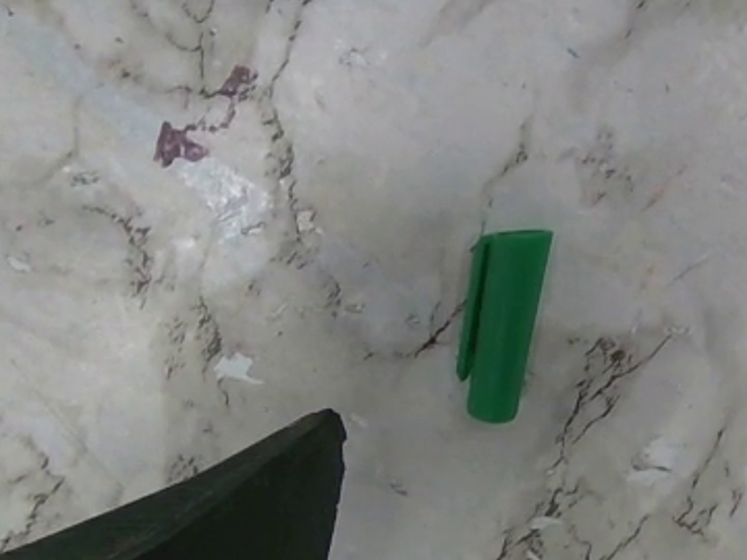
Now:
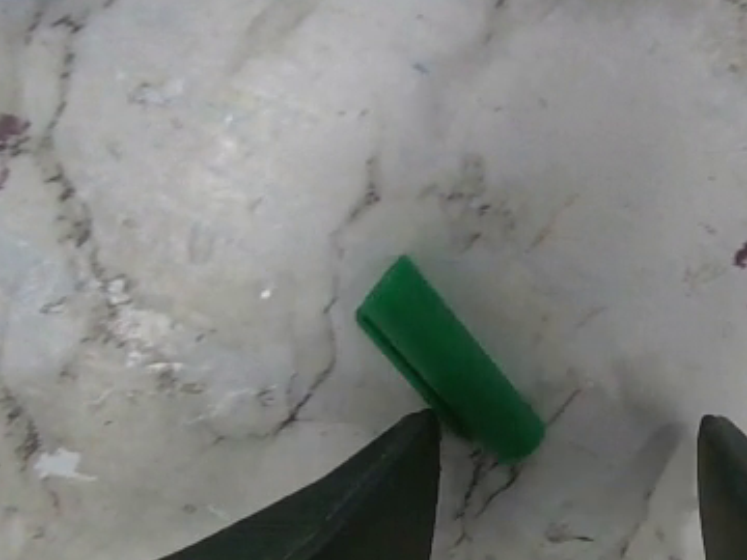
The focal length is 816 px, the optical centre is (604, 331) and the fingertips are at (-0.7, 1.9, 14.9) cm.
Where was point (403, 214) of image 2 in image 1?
[545, 172]
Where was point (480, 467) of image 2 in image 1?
[582, 397]
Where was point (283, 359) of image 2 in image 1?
[431, 289]
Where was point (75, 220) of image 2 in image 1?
[281, 158]
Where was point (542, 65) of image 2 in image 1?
[669, 58]
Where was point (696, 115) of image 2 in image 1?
out of view
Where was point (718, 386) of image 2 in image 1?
out of view
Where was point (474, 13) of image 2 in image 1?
[619, 12]
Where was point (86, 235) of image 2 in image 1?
[287, 171]
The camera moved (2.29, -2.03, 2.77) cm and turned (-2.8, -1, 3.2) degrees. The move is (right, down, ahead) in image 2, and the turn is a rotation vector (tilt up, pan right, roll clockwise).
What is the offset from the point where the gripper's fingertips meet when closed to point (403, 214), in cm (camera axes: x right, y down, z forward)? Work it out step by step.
Match in image 1: (545, 172)
Lens distortion: small
With the camera's turn undone = (545, 172) rotated by (2.8, 1, -3.2) degrees = (549, 134)
Shift in x = 549 − 403 = 146 px
Pixels from centre = 549 − 604 = -55 px
Depth = (focal length × move right − pixels from centre × move ahead) / shift = (816 × 2.29 − (-55) × 2.77) / 146 = (1868.64 − (-152.35)) / 146 = 2020.99 / 146 = 13.8 cm
Right of the camera = (x − centre x) × depth / focal length = (403 − 604) × 13.8 / 816 = -3.4 cm
Down from the camera = (y − centre y) × depth / focal length = (214 − 331) × 13.8 / 816 = -2.0 cm
Offset = (right, down, depth) − fingertips = (-3.4, -2.0, 13.8) − (-0.7, 1.9, 14.9) = (-2.7, -3.9, -1.1) cm
Between the fingers? no
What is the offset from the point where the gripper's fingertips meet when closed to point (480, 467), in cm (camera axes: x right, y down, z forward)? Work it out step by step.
Match in image 1: (582, 397)
Lens distortion: small
With the camera's turn undone = (582, 397) rotated by (2.8, 1, -3.2) degrees = (599, 358)
Shift in x = 599 − 480 = 119 px
Pixels from centre = 599 − 604 = -5 px
Depth = (focal length × move right − pixels from centre × move ahead) / shift = (816 × 2.29 − (-5) × 2.77) / 119 = (1868.64 − (-13.85)) / 119 = 1882.49 / 119 = 15.8 cm
Right of the camera = (x − centre x) × depth / focal length = (480 − 604) × 15.8 / 816 = -2.4 cm
Down from the camera = (y − centre y) × depth / focal length = (467 − 331) × 15.8 / 816 = 2.6 cm
Offset = (right, down, depth) − fingertips = (-2.4, 2.6, 15.8) − (-0.7, 1.9, 14.9) = (-1.7, 0.7, 0.9) cm
Between the fingers? maybe
